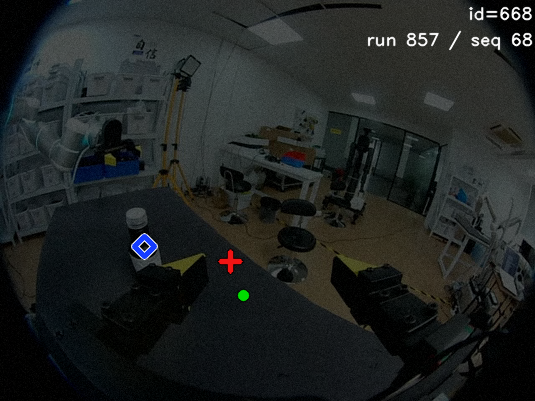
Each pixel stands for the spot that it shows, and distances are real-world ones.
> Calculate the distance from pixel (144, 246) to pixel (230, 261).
Around 25 cm, point to point.
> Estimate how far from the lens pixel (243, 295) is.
Estimated at 35 cm.
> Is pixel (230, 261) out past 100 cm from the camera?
no
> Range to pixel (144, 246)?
The camera is 25 cm from pixel (144, 246).
